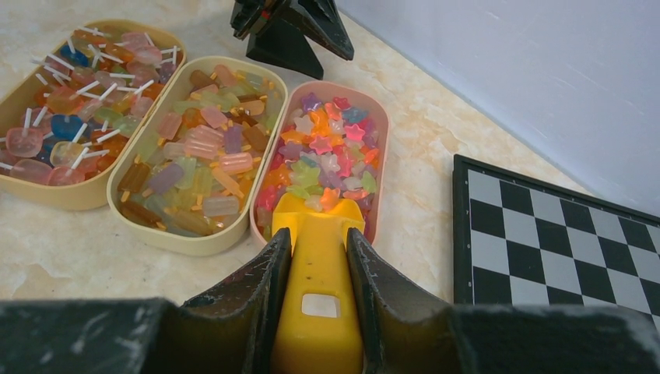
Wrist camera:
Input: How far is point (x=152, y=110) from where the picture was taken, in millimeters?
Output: 279 millimeters
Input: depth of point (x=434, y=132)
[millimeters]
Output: 399 millimeters
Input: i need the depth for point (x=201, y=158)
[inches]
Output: 11.1 inches
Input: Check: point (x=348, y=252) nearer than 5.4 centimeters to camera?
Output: no
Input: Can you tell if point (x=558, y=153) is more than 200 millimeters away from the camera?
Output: yes
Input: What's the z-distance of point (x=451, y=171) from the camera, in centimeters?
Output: 37.3 centimeters
